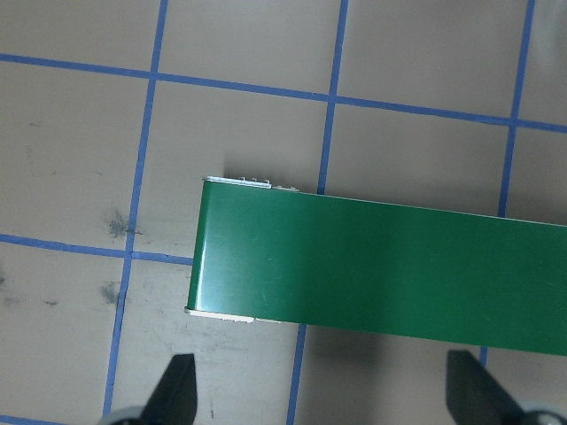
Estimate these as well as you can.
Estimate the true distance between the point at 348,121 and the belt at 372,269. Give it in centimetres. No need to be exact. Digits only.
20
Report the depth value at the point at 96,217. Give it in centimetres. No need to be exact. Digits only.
54
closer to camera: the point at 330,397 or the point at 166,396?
point at 166,396
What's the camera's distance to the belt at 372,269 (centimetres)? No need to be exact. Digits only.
47
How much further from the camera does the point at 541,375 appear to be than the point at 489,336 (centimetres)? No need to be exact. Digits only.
7
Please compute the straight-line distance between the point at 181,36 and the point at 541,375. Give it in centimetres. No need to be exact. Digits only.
66
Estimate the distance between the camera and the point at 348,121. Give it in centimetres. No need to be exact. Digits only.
55
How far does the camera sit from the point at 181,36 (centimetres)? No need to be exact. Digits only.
55
